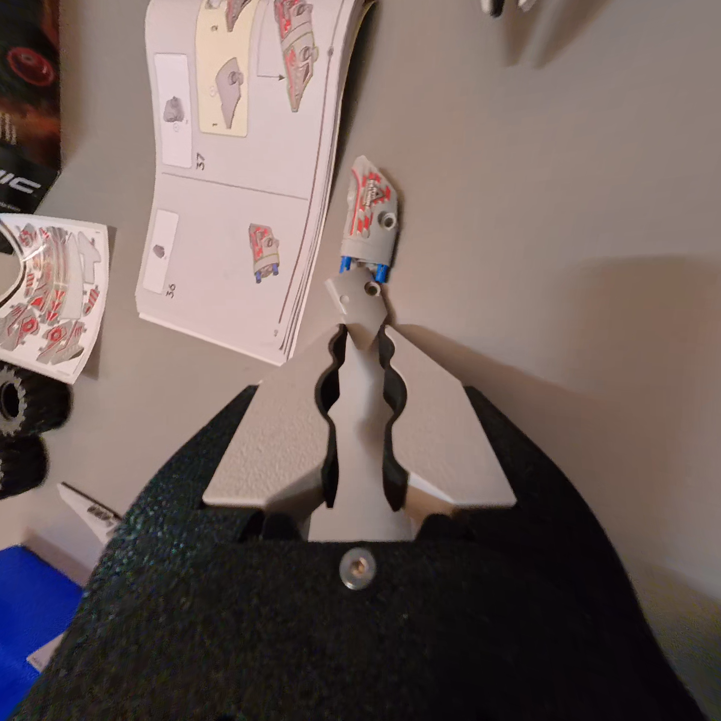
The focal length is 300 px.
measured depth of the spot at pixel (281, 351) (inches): 6.9
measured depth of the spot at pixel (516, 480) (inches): 2.7
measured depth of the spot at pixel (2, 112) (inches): 8.0
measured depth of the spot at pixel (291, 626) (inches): 1.7
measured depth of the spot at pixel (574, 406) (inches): 5.1
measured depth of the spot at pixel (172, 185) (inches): 7.7
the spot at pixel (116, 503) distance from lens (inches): 8.9
